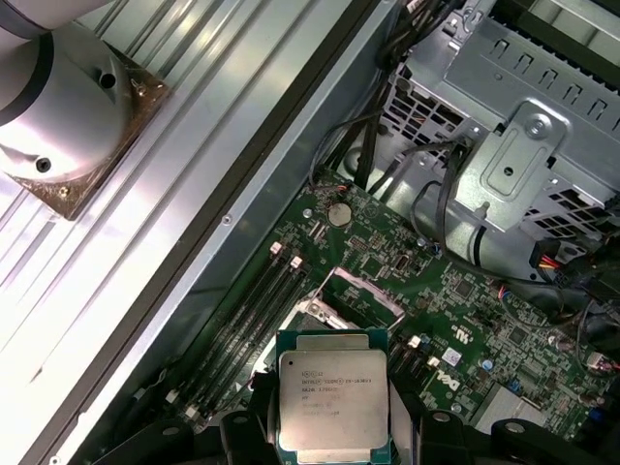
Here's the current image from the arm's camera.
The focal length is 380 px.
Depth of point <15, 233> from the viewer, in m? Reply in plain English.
It's about 0.350m away.
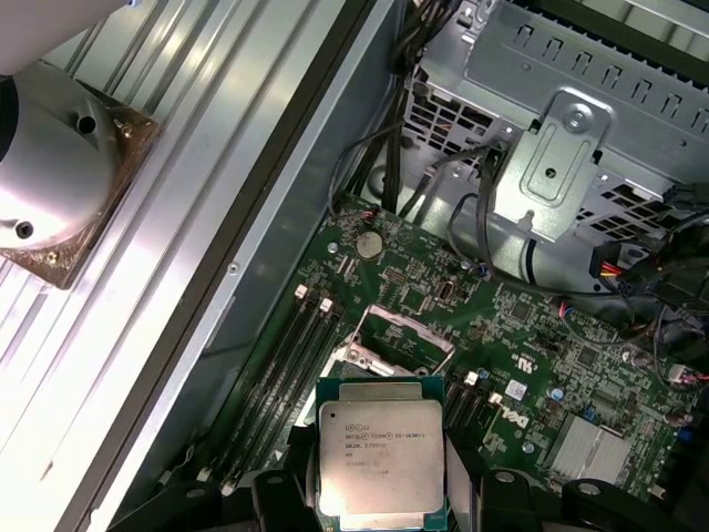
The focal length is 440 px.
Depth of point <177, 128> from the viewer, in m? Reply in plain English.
It's about 0.367m away.
